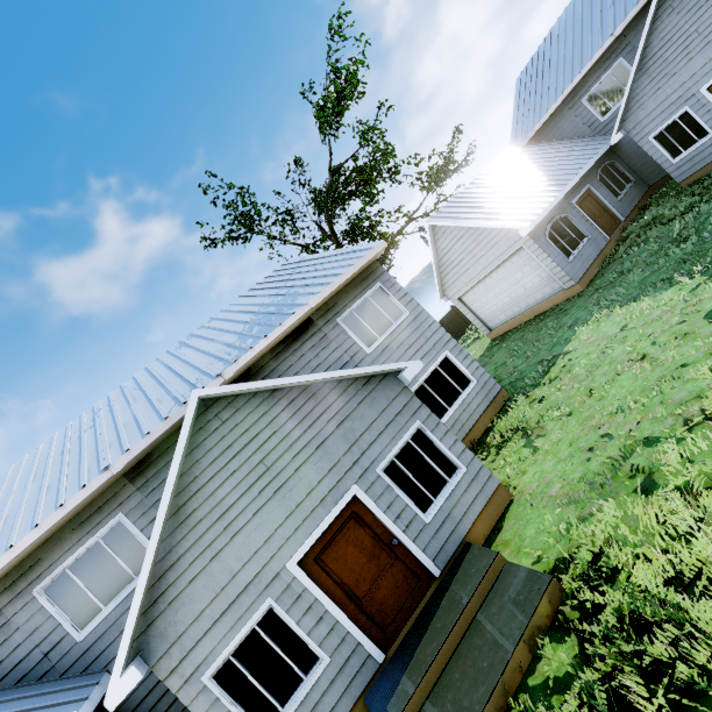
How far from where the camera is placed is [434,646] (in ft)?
18.5

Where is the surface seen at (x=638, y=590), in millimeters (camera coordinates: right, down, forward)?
(3452, 2870, 4573)

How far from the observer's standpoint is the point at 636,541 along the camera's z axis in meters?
4.96

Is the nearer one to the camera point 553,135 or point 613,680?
point 613,680

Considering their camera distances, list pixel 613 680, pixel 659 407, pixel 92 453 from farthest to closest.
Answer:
pixel 92 453, pixel 659 407, pixel 613 680

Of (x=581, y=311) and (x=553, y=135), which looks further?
(x=553, y=135)

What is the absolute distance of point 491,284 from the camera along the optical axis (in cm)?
1758

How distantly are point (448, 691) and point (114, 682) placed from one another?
450 cm

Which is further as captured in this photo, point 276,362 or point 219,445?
point 276,362

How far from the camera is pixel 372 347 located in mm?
11043

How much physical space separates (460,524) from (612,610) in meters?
2.80

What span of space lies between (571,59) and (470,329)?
15745 millimetres

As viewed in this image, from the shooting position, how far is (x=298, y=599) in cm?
605

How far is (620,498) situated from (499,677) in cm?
302

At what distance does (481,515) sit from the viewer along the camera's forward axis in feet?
24.0

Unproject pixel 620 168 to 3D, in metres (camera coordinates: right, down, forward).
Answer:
(12.31, -8.75, 17.44)

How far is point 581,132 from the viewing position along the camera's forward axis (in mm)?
18043

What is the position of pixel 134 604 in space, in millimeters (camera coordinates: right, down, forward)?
(-3137, 3512, 5234)

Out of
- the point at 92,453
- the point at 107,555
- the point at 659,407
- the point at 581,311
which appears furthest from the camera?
the point at 581,311

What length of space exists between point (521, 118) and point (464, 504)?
21.6m

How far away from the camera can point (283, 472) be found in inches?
258

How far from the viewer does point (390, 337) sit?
11282 mm

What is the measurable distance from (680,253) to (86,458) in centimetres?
1645
